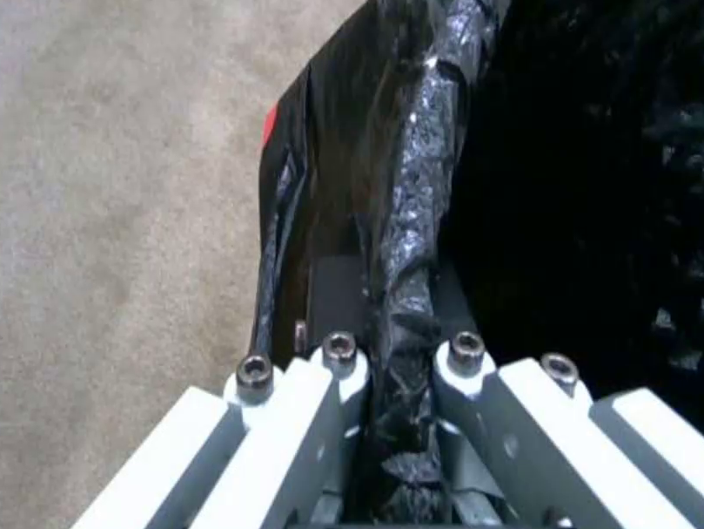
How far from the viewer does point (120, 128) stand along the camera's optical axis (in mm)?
561

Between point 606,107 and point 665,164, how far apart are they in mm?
33

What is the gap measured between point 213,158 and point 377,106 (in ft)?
1.74

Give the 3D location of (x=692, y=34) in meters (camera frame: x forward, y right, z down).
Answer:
(0.161, 0.127, -0.065)

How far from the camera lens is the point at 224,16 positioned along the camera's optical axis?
783 mm

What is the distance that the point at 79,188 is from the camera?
49.4 cm

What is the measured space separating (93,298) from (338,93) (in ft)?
1.33

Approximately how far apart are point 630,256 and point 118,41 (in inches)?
27.66

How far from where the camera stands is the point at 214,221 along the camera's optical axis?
55.5 centimetres

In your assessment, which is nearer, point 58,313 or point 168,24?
point 58,313

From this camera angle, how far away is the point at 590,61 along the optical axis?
0.17 meters

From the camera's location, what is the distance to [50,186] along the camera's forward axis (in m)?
0.48

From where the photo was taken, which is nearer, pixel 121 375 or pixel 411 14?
pixel 411 14

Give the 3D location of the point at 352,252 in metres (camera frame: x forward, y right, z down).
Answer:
(0.126, 0.000, -0.003)

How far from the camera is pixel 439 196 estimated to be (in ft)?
0.34

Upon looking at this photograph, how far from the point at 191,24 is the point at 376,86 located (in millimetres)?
725

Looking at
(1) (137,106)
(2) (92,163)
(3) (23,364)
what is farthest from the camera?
(1) (137,106)

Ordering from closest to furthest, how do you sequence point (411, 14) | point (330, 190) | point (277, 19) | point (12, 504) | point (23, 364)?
point (411, 14), point (330, 190), point (12, 504), point (23, 364), point (277, 19)

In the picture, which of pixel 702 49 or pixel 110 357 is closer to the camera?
pixel 702 49

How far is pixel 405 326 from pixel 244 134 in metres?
0.61

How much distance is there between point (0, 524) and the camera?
0.33 metres

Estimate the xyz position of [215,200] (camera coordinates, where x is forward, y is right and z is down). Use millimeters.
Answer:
(574, -185, -66)

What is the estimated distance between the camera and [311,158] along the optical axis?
159 mm
